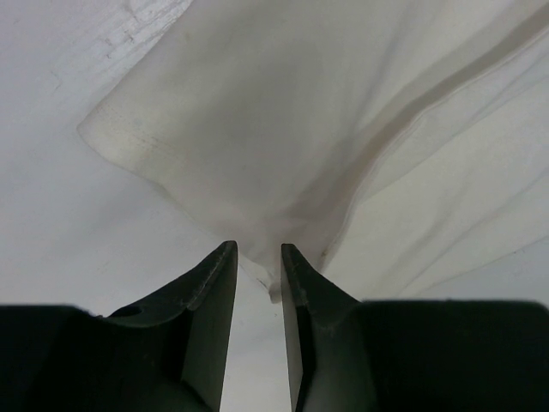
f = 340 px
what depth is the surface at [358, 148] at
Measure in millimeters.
169 millimeters.
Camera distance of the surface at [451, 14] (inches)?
5.5 inches.
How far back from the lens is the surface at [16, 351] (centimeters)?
3.2 centimeters.
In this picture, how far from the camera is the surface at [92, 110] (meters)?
0.159 meters.
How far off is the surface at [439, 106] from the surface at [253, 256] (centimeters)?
12.6 centimeters.
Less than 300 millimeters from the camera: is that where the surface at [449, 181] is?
Yep.
